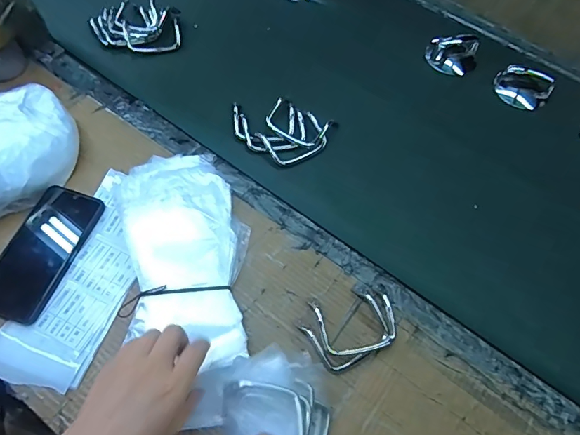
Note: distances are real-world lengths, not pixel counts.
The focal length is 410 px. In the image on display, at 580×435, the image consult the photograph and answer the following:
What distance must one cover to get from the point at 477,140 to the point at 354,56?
255mm

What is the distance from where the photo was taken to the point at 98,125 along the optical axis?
58.6 cm

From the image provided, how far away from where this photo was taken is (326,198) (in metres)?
0.58

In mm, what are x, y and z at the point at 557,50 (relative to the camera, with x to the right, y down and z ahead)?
(478, -298, 735)

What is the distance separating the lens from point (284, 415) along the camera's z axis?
1.222 feet

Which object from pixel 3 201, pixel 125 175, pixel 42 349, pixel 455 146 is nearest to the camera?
pixel 42 349

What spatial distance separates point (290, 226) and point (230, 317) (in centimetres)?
14.5

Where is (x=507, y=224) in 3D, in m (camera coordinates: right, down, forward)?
(0.320, 0.010, 0.605)

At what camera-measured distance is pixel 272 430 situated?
0.37 meters

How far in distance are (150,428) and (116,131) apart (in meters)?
0.41

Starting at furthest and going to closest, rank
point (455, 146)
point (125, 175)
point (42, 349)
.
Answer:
point (455, 146) > point (125, 175) > point (42, 349)

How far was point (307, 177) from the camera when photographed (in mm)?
581

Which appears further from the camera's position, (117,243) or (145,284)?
(117,243)

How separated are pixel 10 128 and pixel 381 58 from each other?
0.57m

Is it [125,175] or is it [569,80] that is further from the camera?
[569,80]

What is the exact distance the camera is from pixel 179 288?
455 millimetres

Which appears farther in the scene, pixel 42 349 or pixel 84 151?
pixel 84 151

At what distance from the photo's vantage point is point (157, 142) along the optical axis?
1.910 ft

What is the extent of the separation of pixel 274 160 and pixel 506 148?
366mm

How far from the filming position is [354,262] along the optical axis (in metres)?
0.52

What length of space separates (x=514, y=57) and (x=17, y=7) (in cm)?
78.1

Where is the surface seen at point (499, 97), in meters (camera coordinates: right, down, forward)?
(0.352, -0.202, 0.690)

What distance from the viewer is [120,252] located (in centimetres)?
50.0
